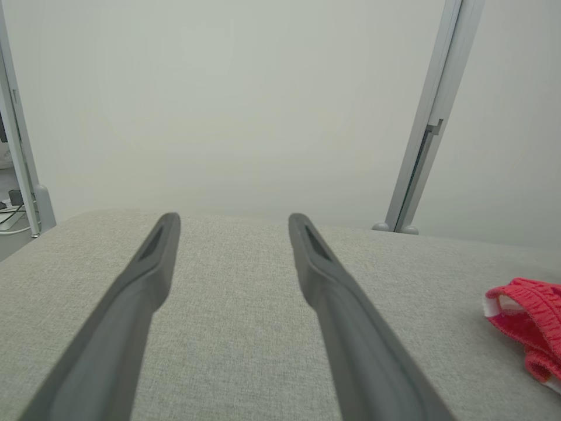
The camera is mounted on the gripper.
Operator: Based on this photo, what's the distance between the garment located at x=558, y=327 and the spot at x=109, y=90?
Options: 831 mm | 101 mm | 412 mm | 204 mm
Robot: 831 mm
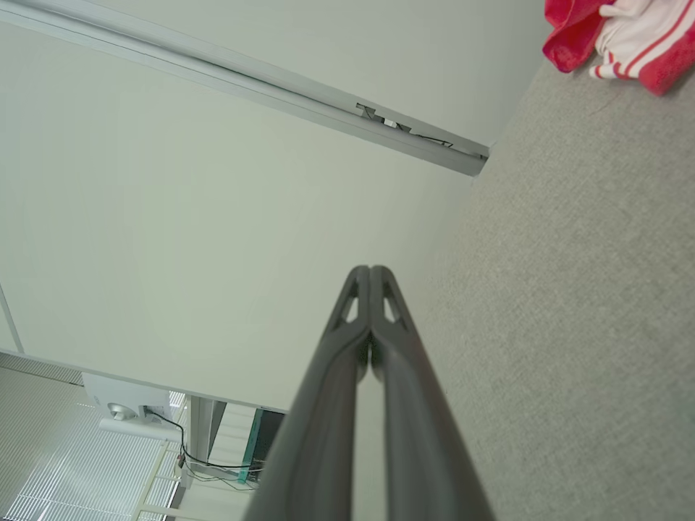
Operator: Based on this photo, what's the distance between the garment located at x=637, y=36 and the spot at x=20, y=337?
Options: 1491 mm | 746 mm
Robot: 1491 mm
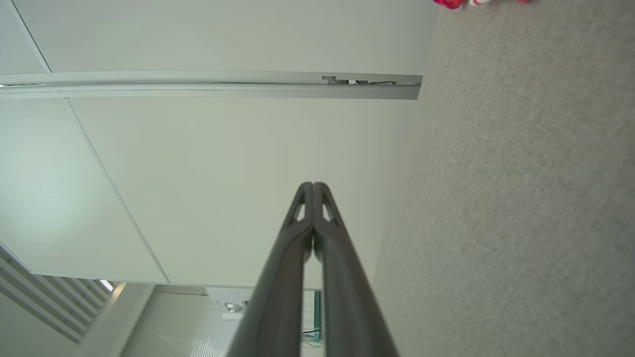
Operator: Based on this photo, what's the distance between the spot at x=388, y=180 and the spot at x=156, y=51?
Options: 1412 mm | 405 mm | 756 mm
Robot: 756 mm
